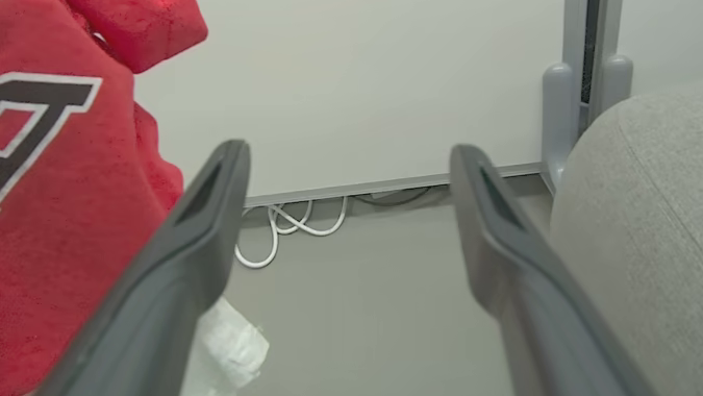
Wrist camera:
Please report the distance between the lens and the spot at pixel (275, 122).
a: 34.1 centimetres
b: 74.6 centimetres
b: 74.6 centimetres
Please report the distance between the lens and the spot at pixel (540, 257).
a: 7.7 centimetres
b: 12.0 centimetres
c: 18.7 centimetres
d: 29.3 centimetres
a: 7.7 centimetres
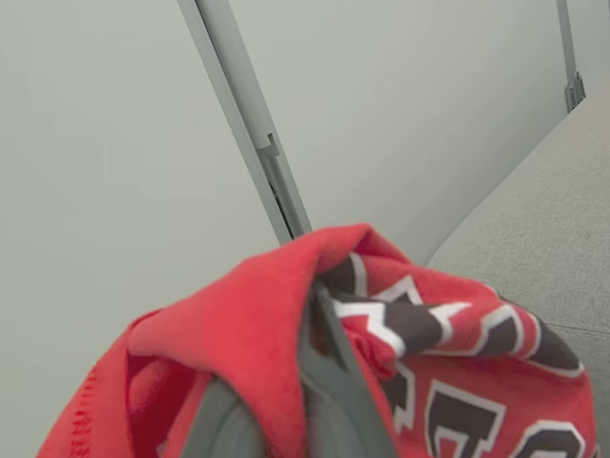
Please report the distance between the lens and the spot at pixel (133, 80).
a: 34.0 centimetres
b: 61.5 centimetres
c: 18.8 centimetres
b: 61.5 centimetres
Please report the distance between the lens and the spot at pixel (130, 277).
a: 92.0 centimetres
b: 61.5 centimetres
b: 61.5 centimetres
